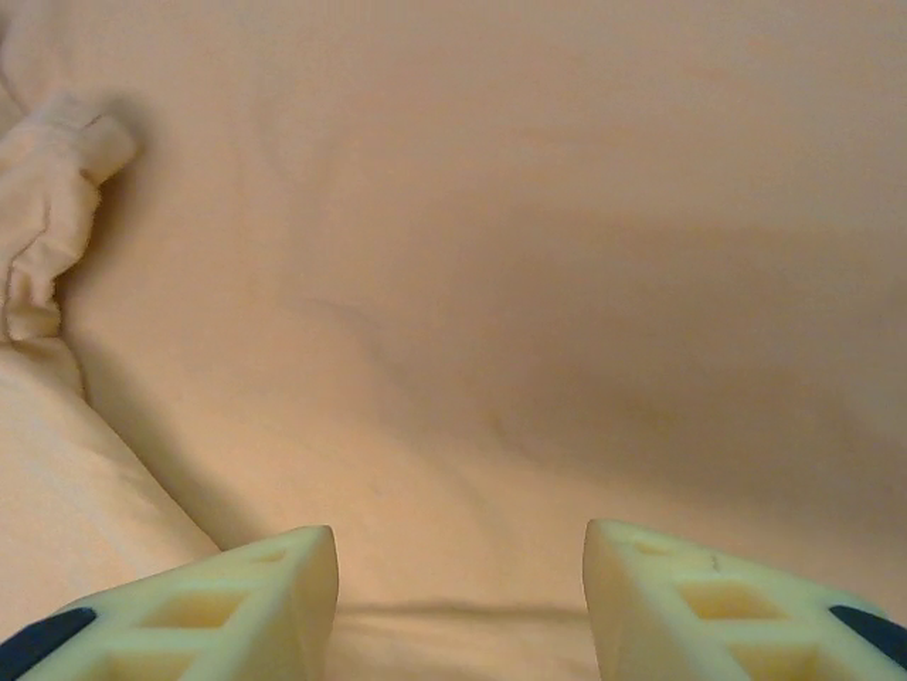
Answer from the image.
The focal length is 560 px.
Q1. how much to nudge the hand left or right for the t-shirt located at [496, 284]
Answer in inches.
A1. Probably 0.5 inches right.

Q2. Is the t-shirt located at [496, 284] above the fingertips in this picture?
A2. Yes.

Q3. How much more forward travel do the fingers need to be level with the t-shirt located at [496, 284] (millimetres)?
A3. About 115 millimetres.

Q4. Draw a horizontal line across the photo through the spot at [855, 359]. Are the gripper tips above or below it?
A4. The gripper tips appear below the spot at [855, 359] in the photo.

